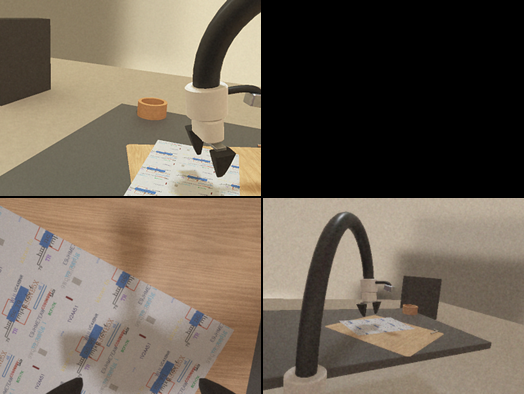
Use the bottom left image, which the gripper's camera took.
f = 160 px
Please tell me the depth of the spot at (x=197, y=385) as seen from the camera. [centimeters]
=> ~18.7 centimeters
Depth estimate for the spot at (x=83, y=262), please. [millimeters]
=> ~176 millimeters
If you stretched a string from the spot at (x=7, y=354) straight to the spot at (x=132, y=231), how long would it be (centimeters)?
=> ~19.7 centimeters
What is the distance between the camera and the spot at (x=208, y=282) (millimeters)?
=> ~174 millimeters
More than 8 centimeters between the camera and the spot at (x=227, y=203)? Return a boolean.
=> True
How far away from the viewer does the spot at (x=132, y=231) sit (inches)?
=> ~6.7 inches
